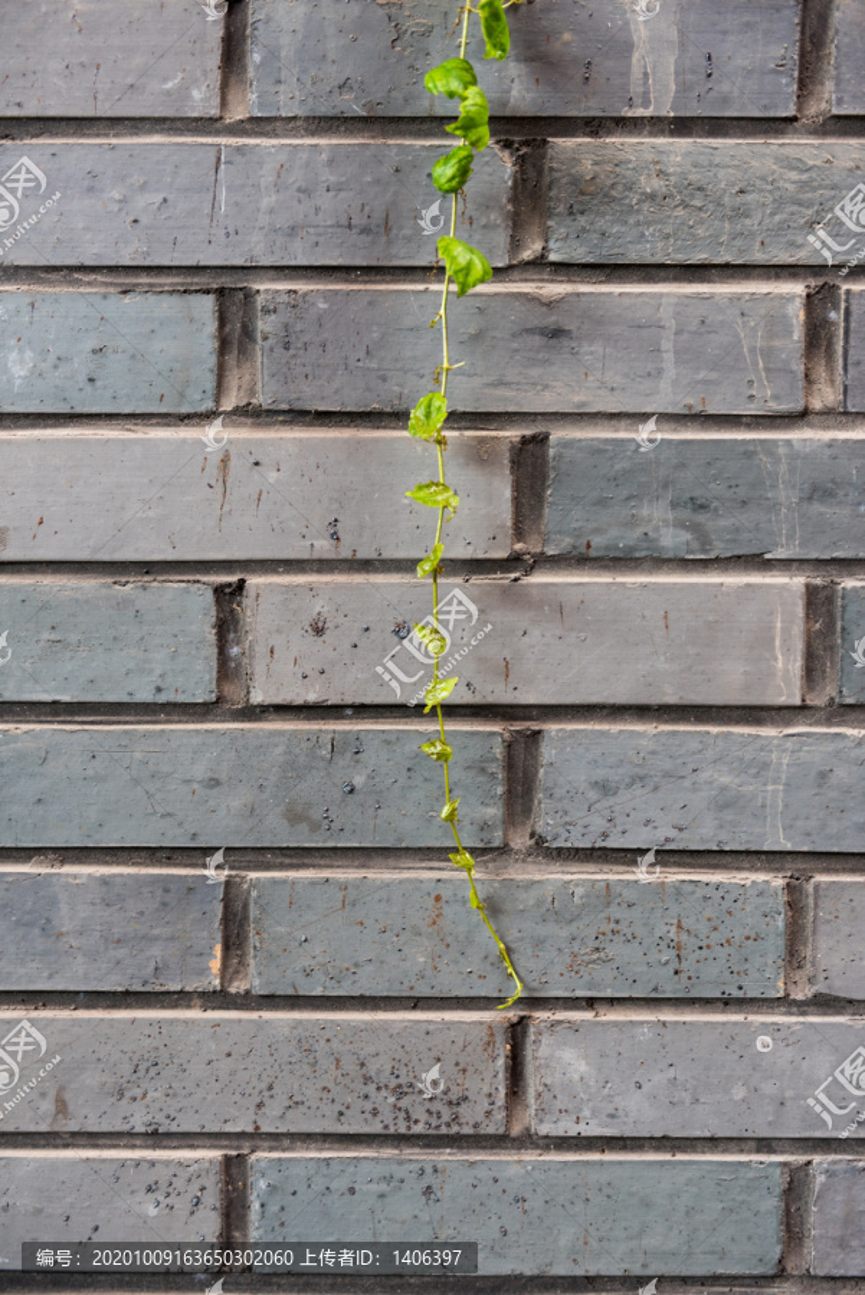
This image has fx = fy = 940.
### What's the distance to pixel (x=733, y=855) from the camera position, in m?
0.419 meters

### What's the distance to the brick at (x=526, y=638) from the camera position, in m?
0.413 meters

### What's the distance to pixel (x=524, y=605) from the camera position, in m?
0.414 meters

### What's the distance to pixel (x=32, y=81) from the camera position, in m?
0.410 meters

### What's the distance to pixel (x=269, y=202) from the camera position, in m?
0.408 meters

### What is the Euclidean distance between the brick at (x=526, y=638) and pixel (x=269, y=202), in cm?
21.9 centimeters

